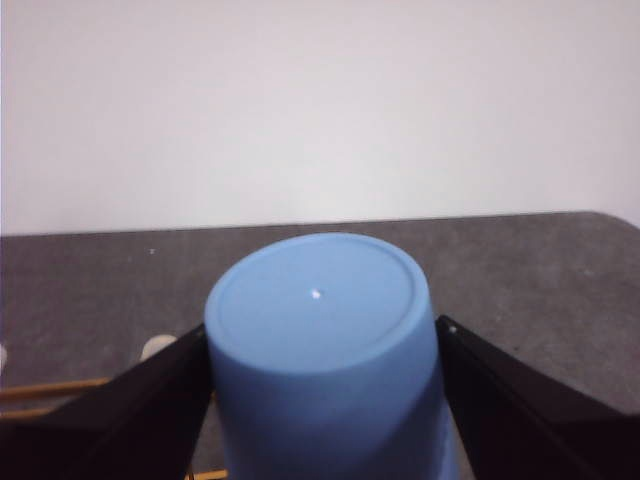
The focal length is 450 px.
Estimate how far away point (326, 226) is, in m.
0.67
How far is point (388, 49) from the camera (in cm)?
57.3
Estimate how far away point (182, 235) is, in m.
0.61
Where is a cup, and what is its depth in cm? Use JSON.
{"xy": [320, 351], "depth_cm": 9.4}
